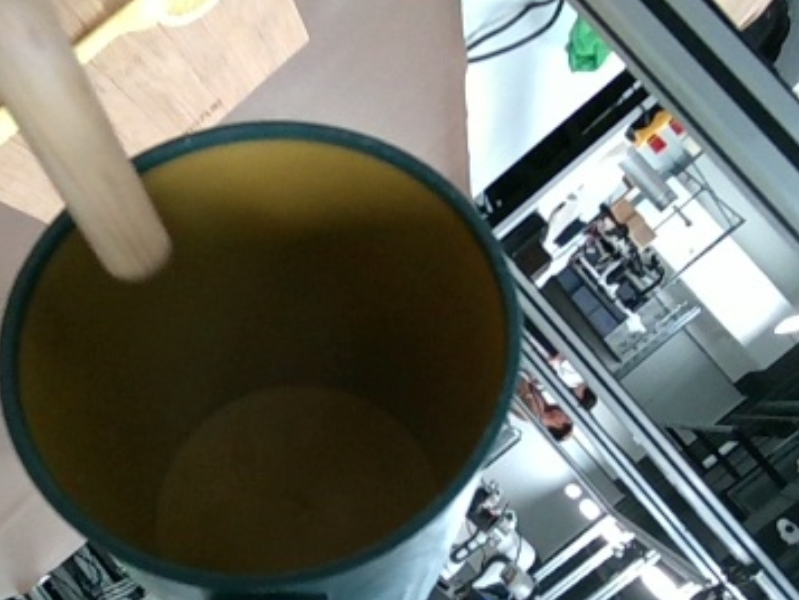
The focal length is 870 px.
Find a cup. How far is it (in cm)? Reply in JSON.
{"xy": [265, 424], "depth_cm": 20.8}
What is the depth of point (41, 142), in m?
0.120
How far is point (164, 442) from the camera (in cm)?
19.7
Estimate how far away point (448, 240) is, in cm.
14.7
